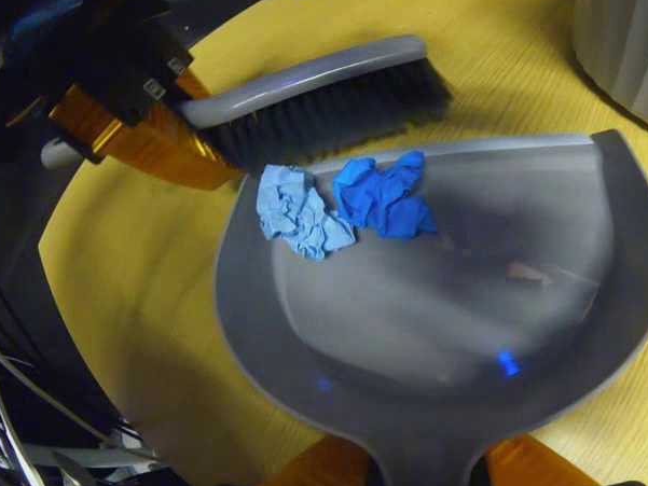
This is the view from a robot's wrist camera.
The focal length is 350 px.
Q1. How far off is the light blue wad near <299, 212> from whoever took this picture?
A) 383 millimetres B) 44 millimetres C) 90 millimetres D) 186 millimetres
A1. D)

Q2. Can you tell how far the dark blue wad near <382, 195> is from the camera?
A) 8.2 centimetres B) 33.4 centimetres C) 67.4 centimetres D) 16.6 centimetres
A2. D)

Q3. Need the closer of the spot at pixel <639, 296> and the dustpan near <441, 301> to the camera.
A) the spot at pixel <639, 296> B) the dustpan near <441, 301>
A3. A)

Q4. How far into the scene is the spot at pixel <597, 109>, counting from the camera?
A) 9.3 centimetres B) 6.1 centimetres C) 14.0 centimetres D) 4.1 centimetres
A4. C)

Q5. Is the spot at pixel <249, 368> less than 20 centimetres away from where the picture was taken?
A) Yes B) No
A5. A)

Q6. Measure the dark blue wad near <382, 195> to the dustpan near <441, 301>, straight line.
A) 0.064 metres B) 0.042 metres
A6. A)

